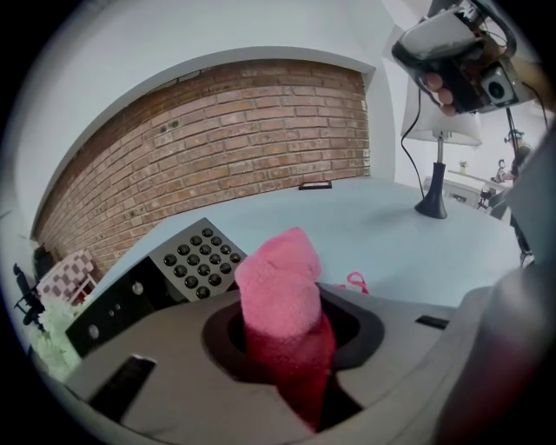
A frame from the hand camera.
Is it the surface at <383, 145> or the surface at <369, 189> that's farther from the camera? Of the surface at <383, 145> and the surface at <369, 189>, the more remote from the camera is the surface at <383, 145>.
What's the z-distance of the surface at <306, 205> from the camera? Looking through the camera, the surface at <306, 205> is about 41.3 centimetres away.
Report the depth value at the surface at <347, 186>. The distance from the camera to the surface at <347, 186> is 55.0 centimetres.
how far away is the surface at <168, 196> from the camera in this shot In this image, the depth of the surface at <168, 196> is roughly 53.7 centimetres.
How distant is the surface at <195, 170> from the surface at <369, 189>? distance from the surface at <369, 189> to the surface at <195, 170> is roughly 78.3 centimetres
Estimate how far from the lens the surface at <195, 170> is. The surface at <195, 170> sits 53.0 centimetres from the camera.
